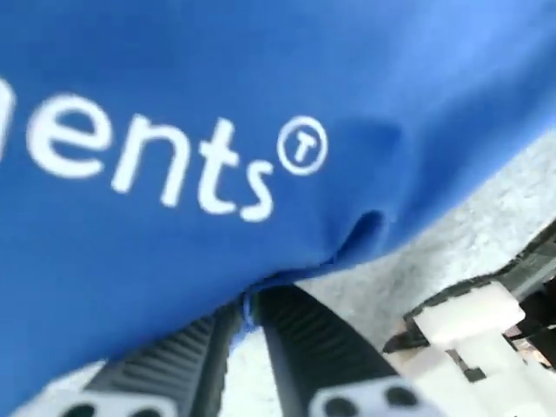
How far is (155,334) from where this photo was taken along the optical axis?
0.10 meters

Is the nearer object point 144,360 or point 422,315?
point 144,360

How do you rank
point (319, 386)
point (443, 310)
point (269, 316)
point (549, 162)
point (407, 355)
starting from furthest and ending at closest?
point (407, 355) → point (443, 310) → point (549, 162) → point (269, 316) → point (319, 386)

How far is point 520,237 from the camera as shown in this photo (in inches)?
7.52

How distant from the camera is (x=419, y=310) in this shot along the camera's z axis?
0.665 feet

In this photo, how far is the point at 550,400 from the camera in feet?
0.67

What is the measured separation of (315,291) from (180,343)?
0.224 ft

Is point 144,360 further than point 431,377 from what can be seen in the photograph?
No

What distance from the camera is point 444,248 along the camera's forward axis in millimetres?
167

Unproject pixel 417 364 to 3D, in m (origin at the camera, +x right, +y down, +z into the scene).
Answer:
(0.072, 0.080, 0.203)

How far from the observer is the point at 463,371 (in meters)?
0.21

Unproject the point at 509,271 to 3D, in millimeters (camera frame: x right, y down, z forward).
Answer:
(127, 34, 216)

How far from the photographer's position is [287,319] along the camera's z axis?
10.3 centimetres

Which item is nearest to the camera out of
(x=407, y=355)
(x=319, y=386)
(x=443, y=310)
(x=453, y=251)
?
(x=319, y=386)

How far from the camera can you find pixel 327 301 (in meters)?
0.16

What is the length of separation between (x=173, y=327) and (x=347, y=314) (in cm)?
9.3

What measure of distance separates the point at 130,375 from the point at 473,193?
0.13 meters

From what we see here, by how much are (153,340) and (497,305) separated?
0.19 metres

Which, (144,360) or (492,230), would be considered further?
(492,230)

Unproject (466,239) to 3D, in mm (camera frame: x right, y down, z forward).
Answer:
(81, 13, 169)

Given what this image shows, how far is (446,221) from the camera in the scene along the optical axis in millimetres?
152

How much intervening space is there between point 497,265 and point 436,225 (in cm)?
7.8

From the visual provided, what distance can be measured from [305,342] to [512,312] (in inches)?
6.99
